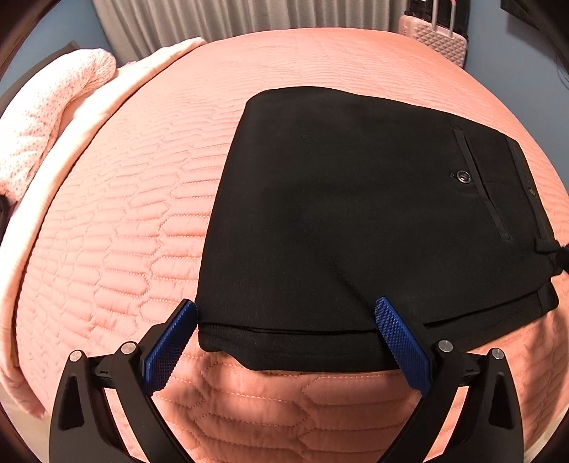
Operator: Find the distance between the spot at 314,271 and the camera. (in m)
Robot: 0.13 meters
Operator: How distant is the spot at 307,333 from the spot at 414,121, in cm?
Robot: 24 centimeters
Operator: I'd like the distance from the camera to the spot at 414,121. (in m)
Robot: 0.20 meters
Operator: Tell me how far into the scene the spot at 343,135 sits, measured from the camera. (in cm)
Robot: 18 centimeters
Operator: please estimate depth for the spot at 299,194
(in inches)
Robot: 6 inches
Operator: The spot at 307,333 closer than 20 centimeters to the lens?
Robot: yep
